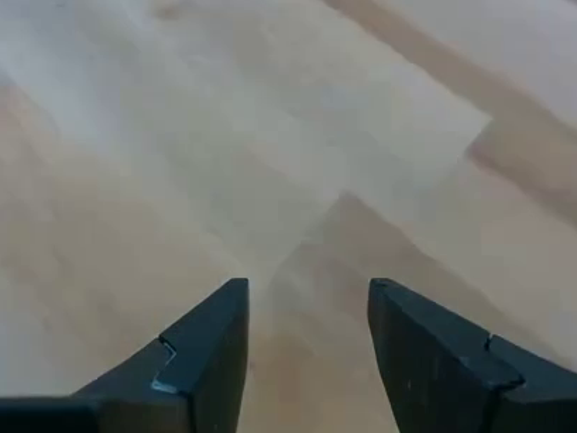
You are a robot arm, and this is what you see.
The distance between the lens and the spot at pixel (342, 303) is 13.4 cm.
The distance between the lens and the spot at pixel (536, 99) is 13.7 cm.
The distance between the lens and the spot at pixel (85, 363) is 14.2 cm.
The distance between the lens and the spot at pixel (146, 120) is 15.4 cm.
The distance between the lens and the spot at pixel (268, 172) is 14.5 cm.
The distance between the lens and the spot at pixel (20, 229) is 15.4 cm.
